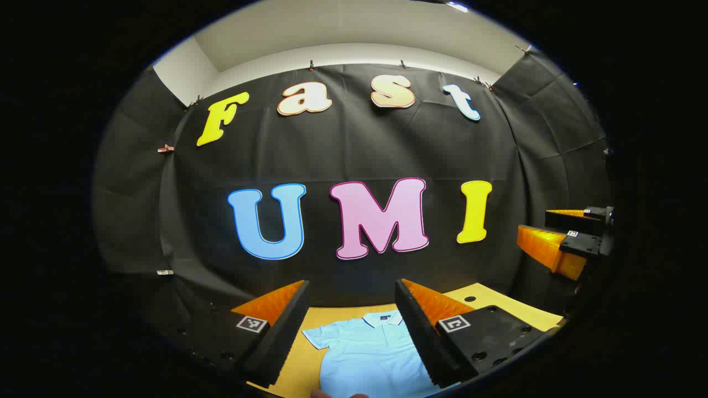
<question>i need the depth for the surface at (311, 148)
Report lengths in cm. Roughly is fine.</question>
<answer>61 cm.</answer>
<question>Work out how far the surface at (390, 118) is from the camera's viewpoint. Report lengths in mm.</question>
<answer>626 mm.</answer>
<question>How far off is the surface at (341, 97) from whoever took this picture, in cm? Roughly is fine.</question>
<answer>63 cm.</answer>
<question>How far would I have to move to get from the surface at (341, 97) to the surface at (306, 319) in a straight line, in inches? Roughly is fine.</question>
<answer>41 in.</answer>
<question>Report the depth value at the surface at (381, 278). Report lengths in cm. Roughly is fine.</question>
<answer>63 cm.</answer>
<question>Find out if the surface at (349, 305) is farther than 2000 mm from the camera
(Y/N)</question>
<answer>N.</answer>
